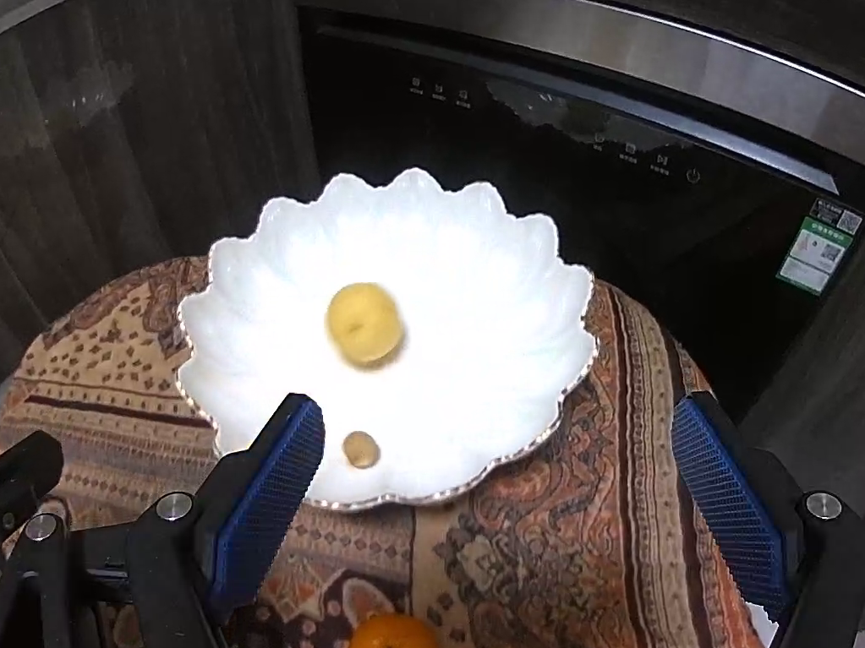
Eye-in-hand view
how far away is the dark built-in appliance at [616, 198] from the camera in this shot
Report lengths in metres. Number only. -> 0.446
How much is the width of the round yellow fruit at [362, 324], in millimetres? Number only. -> 51
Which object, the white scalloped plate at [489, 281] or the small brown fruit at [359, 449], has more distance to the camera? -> white scalloped plate
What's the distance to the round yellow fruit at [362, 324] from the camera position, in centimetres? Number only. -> 34.2
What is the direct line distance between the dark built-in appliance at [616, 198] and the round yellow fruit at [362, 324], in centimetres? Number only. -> 24.2
